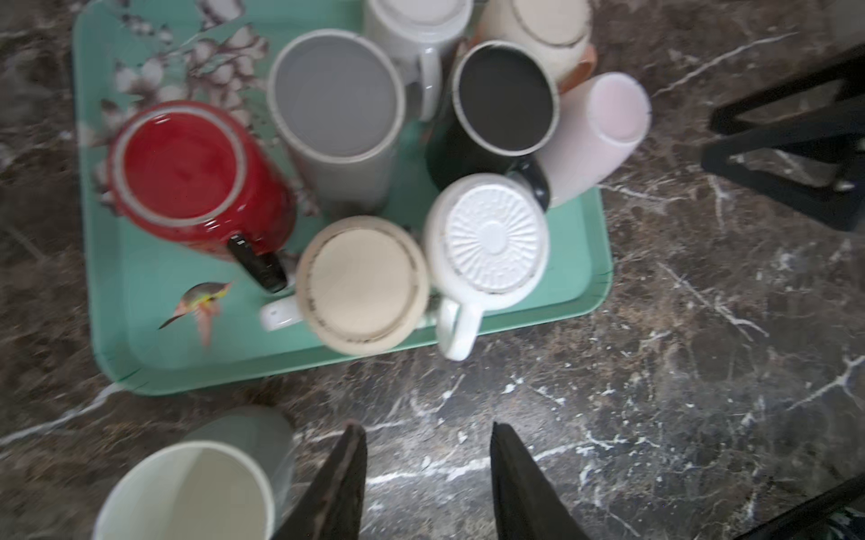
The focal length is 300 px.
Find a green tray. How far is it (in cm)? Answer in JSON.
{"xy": [142, 271], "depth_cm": 24.3}
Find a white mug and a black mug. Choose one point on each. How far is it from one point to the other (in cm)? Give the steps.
White mug: at (605, 120), depth: about 21.8 cm
Black mug: at (497, 120), depth: about 20.9 cm
Difference across the image: about 8.0 cm
Depth difference = 21.8 - 20.9 = 0.9 cm
Straight-line distance = sqrt(difference across the image^2 + depth difference^2) = sqrt(8.0^2 + 0.9^2) = 8.1 cm
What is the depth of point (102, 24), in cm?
24.7
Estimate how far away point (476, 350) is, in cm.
29.6
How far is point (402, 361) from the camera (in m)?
0.281
